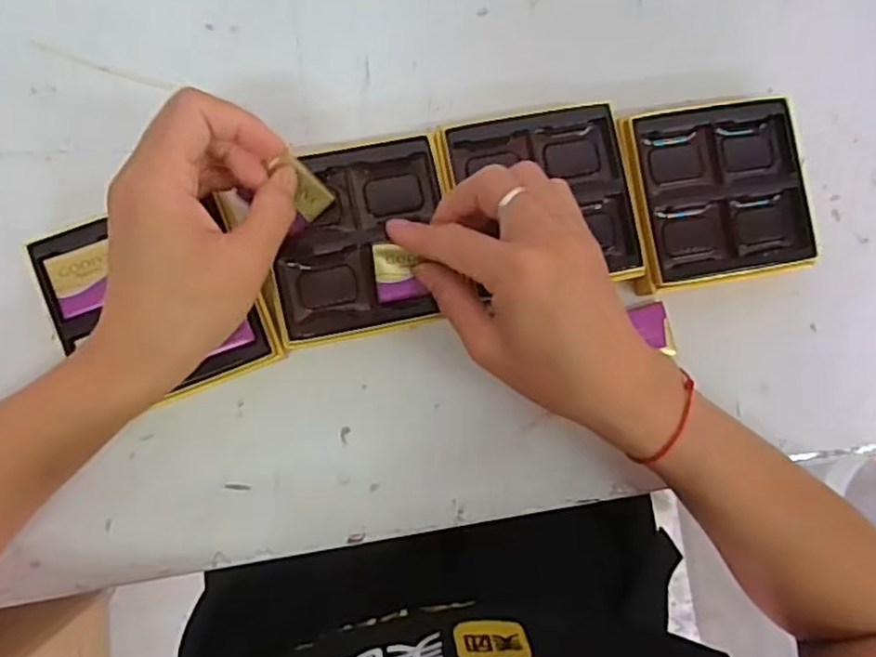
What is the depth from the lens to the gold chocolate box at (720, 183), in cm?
38.1
